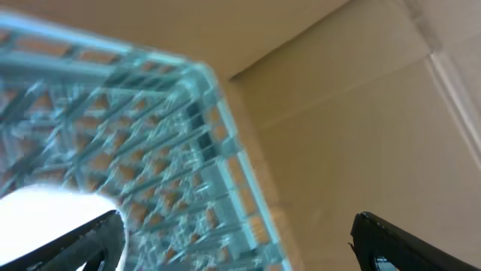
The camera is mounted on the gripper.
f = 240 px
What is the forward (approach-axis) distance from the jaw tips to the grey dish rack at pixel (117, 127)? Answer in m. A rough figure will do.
0.24 metres
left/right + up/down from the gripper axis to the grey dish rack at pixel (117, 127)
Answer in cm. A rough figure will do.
left: 17 centimetres / down: 6 centimetres
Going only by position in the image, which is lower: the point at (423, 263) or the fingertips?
the point at (423, 263)
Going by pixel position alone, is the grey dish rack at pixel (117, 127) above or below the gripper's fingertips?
above
